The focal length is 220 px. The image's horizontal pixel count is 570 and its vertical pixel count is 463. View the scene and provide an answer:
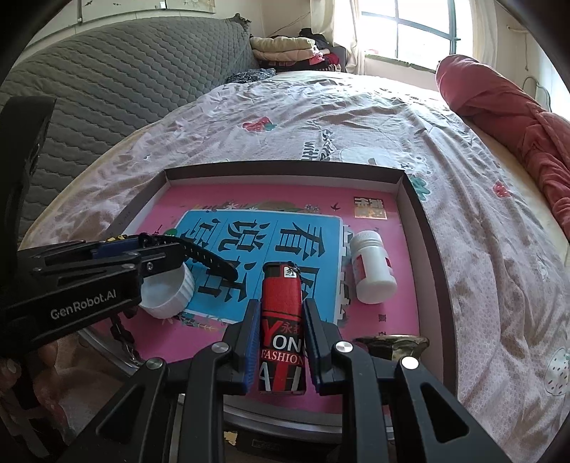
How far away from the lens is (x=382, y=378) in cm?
6.2

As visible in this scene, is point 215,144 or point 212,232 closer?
point 212,232

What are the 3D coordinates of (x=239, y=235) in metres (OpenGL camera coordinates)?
(-0.038, 0.013, -0.191)

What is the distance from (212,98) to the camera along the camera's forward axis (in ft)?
1.900

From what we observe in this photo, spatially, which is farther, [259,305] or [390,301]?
[390,301]

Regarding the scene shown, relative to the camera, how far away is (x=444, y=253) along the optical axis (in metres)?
0.158

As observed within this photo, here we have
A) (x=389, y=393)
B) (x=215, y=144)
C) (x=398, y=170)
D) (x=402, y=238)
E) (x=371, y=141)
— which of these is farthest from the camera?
(x=215, y=144)

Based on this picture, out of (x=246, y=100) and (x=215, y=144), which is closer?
(x=215, y=144)

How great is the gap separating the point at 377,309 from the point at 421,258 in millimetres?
54

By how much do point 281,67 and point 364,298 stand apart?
1.834m

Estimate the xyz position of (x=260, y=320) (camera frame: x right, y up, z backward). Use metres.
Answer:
(-0.012, -0.037, -0.110)

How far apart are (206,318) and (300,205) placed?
0.445ft

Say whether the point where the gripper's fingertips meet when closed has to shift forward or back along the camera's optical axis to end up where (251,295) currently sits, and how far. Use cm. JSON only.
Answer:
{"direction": "forward", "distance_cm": 2.2}

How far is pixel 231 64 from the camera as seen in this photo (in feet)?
3.190

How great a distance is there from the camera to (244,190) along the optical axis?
0.238 meters

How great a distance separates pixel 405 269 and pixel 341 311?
6.4cm

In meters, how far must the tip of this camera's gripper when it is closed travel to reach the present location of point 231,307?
0.041

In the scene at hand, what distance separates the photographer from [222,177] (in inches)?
9.72

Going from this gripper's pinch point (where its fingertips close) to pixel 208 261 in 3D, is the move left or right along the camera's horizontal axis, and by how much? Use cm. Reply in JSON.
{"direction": "left", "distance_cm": 5.7}

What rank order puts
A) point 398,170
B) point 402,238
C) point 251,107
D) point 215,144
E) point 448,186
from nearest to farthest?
1. point 402,238
2. point 398,170
3. point 448,186
4. point 215,144
5. point 251,107

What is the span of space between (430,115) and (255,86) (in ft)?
2.004

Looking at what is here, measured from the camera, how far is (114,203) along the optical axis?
260 millimetres

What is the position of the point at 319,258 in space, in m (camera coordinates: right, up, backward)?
(0.028, -0.007, -0.167)

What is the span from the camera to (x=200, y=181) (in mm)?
255

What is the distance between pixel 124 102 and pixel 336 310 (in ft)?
2.906

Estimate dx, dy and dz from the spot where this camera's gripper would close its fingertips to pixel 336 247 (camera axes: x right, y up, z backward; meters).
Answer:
(0.042, 0.038, -0.044)

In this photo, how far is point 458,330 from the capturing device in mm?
112
